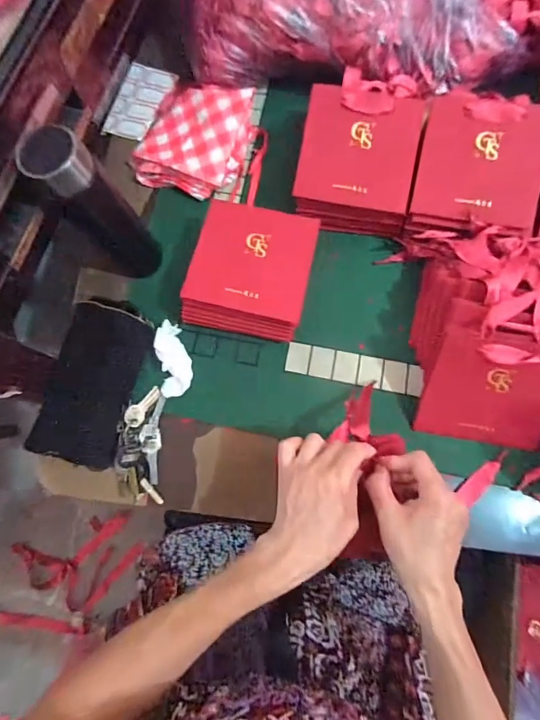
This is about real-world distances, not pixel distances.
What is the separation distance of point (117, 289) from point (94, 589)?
73.2 centimetres

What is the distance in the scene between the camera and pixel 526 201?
1.493 feet

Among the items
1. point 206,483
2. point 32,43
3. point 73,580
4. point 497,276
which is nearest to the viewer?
point 32,43

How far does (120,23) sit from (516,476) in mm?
705

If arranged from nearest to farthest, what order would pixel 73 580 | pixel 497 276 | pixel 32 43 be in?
1. pixel 32 43
2. pixel 497 276
3. pixel 73 580

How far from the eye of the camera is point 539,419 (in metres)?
0.450

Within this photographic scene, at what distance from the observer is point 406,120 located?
0.465 m

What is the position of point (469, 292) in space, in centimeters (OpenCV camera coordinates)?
(21.5, -7.5, 42.5)

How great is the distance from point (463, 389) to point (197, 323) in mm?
325

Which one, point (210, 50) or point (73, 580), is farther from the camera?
point (73, 580)

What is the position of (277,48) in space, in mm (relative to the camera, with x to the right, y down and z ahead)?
(10, -424, 511)

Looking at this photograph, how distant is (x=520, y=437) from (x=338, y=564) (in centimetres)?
29.4

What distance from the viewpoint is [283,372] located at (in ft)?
1.677

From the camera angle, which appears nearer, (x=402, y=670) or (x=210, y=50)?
(x=402, y=670)

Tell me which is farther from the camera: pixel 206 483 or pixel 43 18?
pixel 206 483

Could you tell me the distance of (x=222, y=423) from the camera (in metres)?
0.498

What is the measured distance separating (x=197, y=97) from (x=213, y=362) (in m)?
0.381

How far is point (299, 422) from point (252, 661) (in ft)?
0.800

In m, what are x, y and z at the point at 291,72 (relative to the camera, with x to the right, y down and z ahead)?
(0.033, -0.440, 0.577)

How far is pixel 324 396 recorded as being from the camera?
50.4cm

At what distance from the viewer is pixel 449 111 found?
457 millimetres

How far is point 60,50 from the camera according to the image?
0.366m

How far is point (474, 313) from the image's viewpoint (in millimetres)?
416
